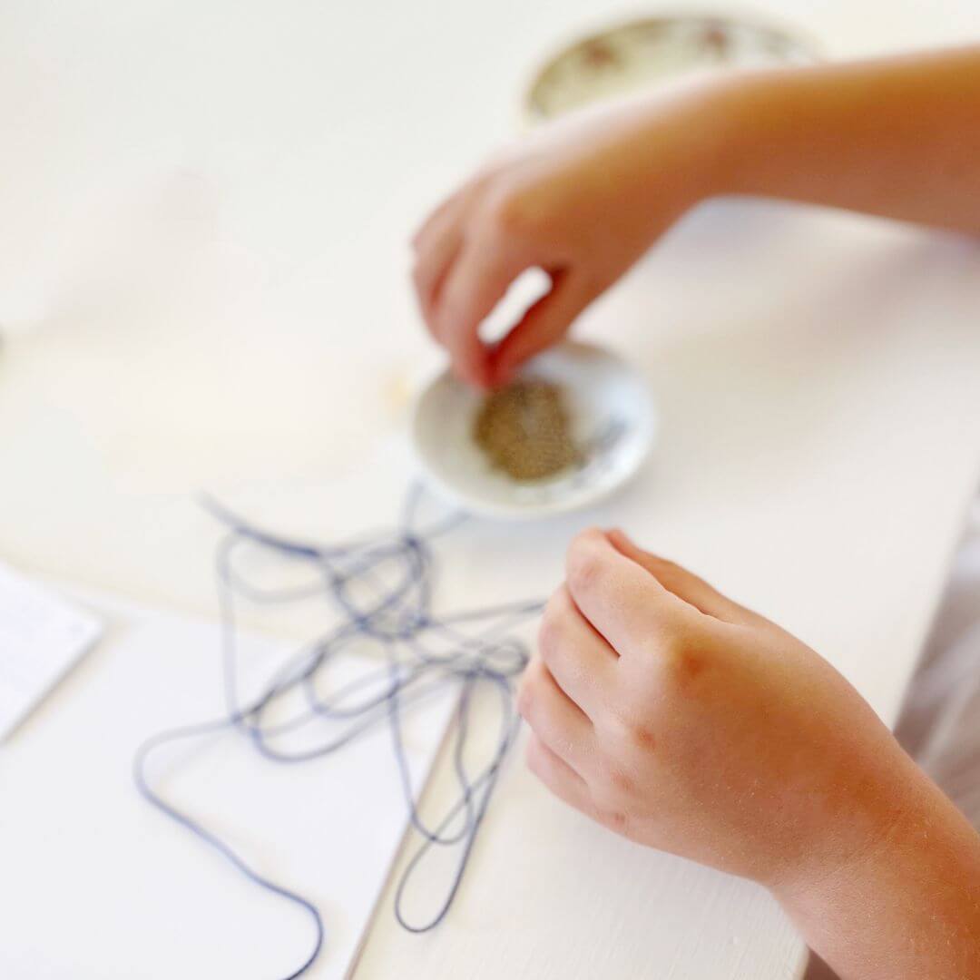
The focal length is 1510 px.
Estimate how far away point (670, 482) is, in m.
0.51
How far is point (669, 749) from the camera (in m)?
0.40
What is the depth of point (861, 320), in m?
0.54
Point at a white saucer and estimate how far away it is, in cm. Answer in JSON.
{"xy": [594, 429], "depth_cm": 52.8}
